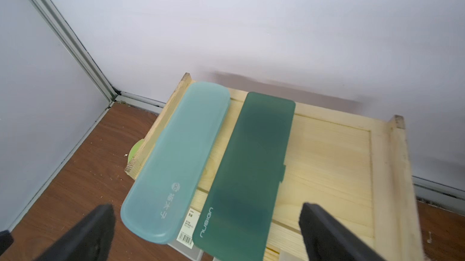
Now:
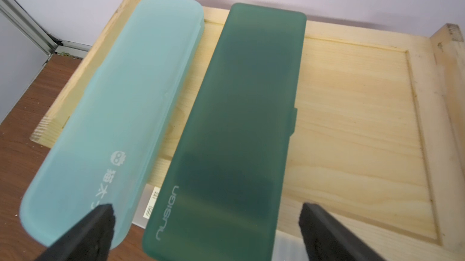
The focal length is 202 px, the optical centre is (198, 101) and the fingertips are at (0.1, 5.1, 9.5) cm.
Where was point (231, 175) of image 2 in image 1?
[243, 204]
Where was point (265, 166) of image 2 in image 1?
[263, 200]
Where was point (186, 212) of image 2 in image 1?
[216, 223]
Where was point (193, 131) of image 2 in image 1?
[221, 175]
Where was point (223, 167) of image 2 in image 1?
[238, 199]
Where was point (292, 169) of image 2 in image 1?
[282, 206]
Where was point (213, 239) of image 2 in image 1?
[231, 240]
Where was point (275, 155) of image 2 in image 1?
[270, 193]
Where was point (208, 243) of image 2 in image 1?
[229, 242]
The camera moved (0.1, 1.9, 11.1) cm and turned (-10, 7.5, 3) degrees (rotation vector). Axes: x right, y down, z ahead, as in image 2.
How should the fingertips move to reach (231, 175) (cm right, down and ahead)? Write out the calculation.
In image 1: (243, 204)
Lens distortion: small, but non-square pixels can throw off triangulation
Depth by eye ≈ 12.7 cm
Right of the camera ≈ 2.1 cm
Down from the camera ≈ 4.3 cm
From the fingertips = (right, down, depth) - fingertips = (2.1, 4.3, 12.7) - (0.1, 5.1, 9.5) = (2.0, -0.8, 3.2) cm
Would closing now pinch that exact spot? no
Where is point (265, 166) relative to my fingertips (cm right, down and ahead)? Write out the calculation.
In image 1: (263, 200)
Lens distortion: small
Corrected for the turn = (263, 200) rotated by (10, -7.5, -3) degrees = (235, 154)
Shift in x = 235 - 265 = -30 px
Pixels from centre = 235 - 198 = 37 px
Depth = (focal length × move right - pixels from centre × move ahead) / shift = (202 × 0.1 - 37 × 11.1) / (-30) = (20.2 - 410.7) / (-30) = -390.5 / (-30) = 13.0 cm
Right of the camera ≈ 4.3 cm
Down from the camera ≈ 3.9 cm
From the fingertips = (right, down, depth) - fingertips = (4.3, 3.9, 13.0) - (0.1, 5.1, 9.5) = (4.2, -1.2, 3.5) cm
Would closing now pinch that exact spot? no
